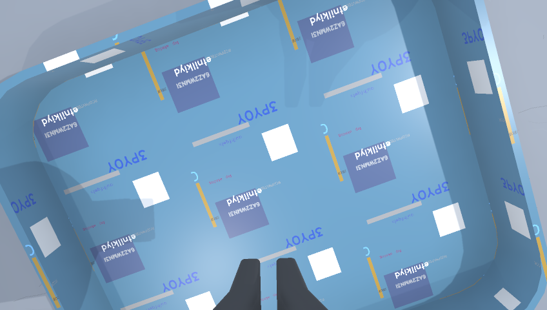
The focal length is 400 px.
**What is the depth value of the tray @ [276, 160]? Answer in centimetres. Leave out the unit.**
22.3

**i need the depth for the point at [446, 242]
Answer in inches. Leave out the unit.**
9.2

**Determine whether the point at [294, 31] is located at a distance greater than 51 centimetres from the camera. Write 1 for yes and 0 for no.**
0

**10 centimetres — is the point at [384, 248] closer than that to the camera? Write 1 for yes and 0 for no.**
0

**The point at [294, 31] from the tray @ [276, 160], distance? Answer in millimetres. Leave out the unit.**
71

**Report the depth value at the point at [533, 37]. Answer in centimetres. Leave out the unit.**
21.8

